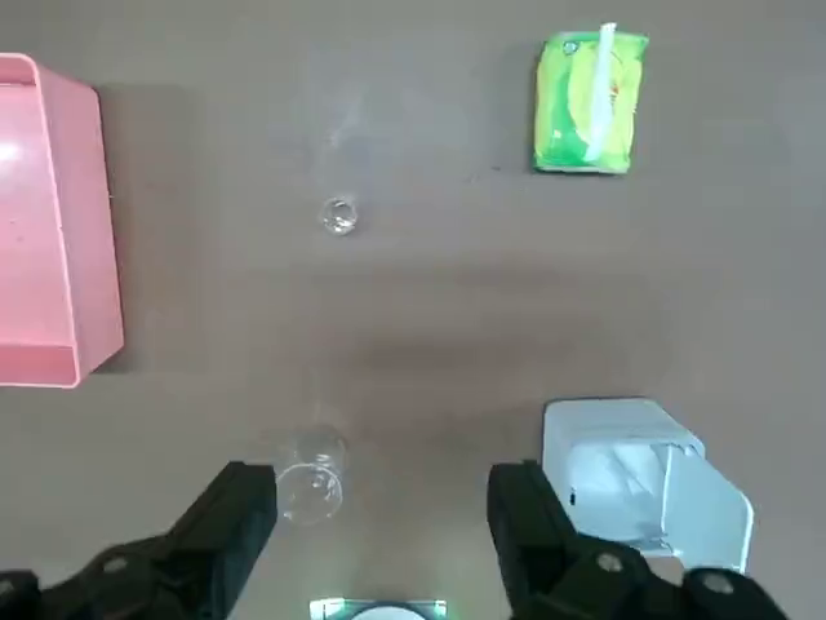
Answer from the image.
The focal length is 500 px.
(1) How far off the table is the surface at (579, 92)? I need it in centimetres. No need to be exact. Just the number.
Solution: 6
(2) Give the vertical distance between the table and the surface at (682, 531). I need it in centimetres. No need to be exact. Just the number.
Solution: 13
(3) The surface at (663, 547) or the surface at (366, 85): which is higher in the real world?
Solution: surface at (663, 547)
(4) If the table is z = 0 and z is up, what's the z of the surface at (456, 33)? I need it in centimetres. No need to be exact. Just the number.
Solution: 0
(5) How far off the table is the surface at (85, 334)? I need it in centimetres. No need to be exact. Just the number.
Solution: 8
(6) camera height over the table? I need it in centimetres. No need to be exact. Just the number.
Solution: 59
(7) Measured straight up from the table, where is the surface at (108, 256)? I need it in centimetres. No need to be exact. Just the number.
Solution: 2
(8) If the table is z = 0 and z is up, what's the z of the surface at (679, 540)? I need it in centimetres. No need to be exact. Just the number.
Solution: 13
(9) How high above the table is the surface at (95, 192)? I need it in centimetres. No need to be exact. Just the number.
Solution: 3
